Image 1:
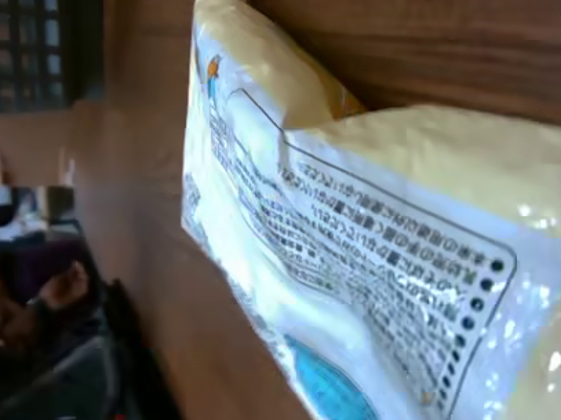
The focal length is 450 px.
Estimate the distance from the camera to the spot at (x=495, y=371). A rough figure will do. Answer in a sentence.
Relative to the camera, the spot at (x=495, y=371) sits at a depth of 7 centimetres.

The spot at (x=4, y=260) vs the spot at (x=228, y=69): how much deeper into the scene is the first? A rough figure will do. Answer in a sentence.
Behind the spot at (x=228, y=69), at a greater camera distance, sits the spot at (x=4, y=260), by 114 centimetres.

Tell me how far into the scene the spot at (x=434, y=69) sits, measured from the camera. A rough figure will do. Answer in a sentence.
In camera coordinates, the spot at (x=434, y=69) has a depth of 12 centimetres.

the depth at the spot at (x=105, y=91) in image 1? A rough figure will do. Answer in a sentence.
The distance between the camera and the spot at (x=105, y=91) in image 1 comes out to 51 centimetres.

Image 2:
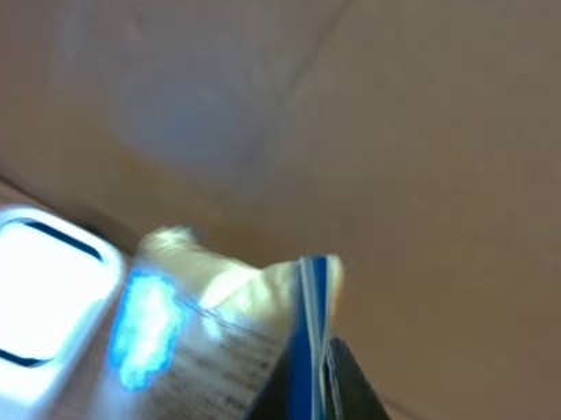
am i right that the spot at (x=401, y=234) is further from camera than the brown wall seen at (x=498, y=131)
yes

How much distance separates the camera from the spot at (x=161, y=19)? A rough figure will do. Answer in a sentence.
From the look of it, the spot at (x=161, y=19) is 26 centimetres from the camera.

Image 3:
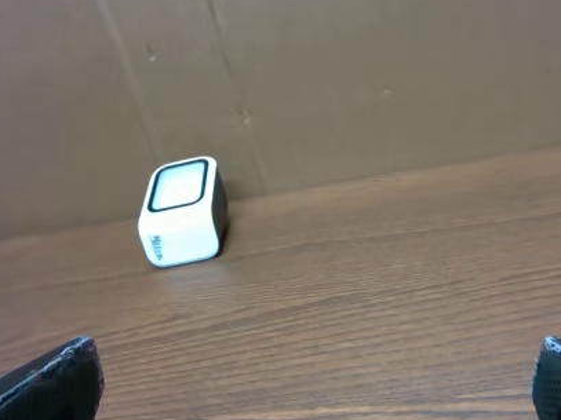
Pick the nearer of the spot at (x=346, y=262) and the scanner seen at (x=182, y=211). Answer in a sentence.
For the spot at (x=346, y=262) versus the scanner seen at (x=182, y=211), closer to the camera is the spot at (x=346, y=262).

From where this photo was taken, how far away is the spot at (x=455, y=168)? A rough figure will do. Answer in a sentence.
From the look of it, the spot at (x=455, y=168) is 58 centimetres from the camera.

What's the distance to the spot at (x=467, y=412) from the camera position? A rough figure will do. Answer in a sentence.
The estimated depth of the spot at (x=467, y=412) from the camera is 27 centimetres.

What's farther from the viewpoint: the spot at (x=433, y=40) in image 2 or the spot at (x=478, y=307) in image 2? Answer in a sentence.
Looking at the spot at (x=433, y=40) in image 2 and the spot at (x=478, y=307) in image 2, the one further back is the spot at (x=478, y=307) in image 2.

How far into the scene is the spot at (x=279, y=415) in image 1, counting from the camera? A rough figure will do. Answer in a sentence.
The z-distance from the camera to the spot at (x=279, y=415) in image 1 is 21 centimetres.

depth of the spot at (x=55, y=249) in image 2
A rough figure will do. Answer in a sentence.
The range from the camera to the spot at (x=55, y=249) in image 2 is 32 centimetres.

